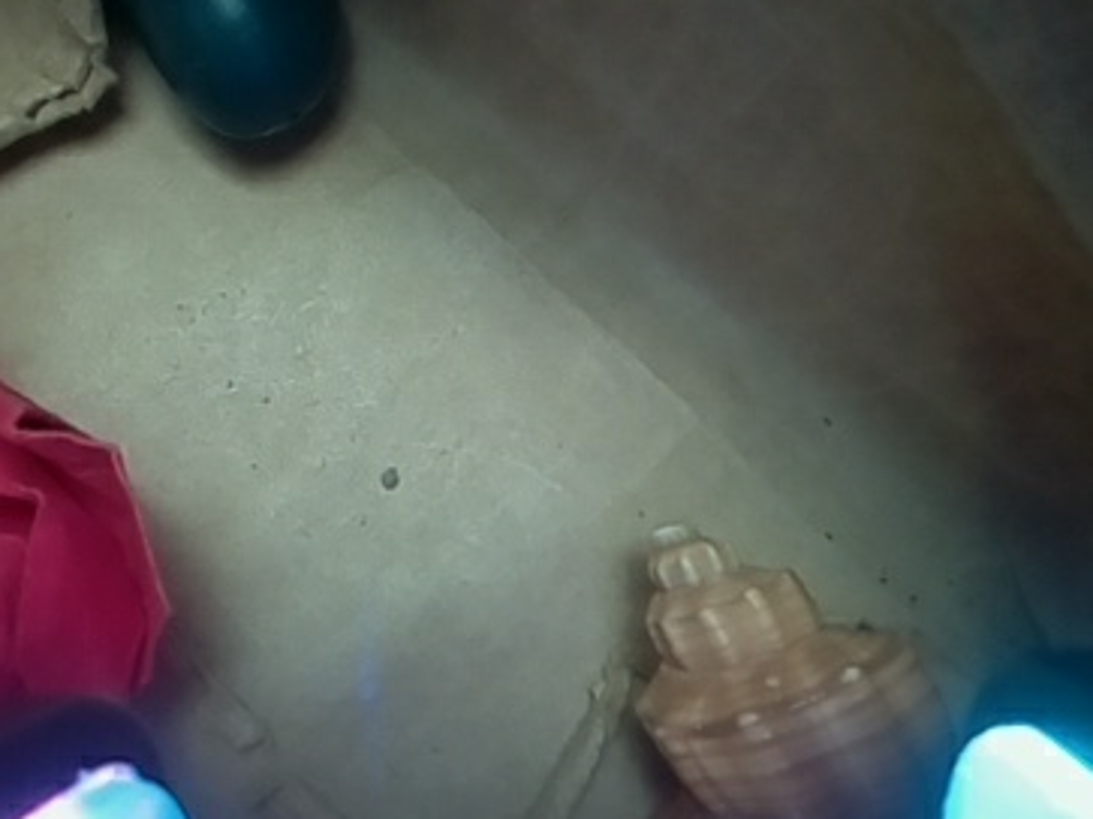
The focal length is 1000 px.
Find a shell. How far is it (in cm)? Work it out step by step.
Position in the image: (778, 709)
Edge pixels: (655, 657), (914, 756)
Span in pixels = √((914 − 655)² + (756 − 657)²) = 277 px
True span ≈ 2.7 cm
Depth = focal length × true span / span in pixels = 1000 × 2.7 / 277 = 9.7 cm
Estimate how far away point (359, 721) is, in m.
0.116
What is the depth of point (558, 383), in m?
0.125
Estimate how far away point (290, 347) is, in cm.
12.2
